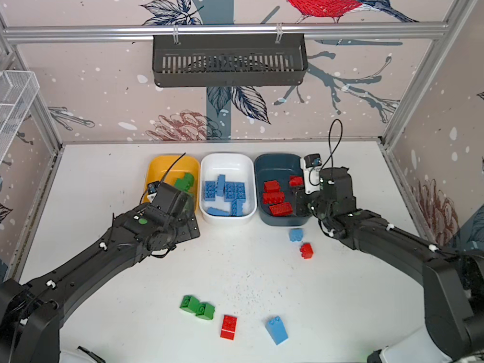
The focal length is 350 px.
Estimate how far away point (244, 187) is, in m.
1.085
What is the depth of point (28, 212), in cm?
110.4
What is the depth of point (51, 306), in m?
0.438
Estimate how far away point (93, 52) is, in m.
1.024
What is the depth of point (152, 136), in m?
1.262
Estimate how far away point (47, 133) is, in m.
1.207
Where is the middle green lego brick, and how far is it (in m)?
(189, 303), 0.850 m
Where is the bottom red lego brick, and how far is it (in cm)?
(228, 330), 82.3 cm
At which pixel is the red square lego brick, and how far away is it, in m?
(270, 186), 1.076 m
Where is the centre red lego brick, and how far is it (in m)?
(282, 209), 1.028 m
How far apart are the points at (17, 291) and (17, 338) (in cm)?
6.7
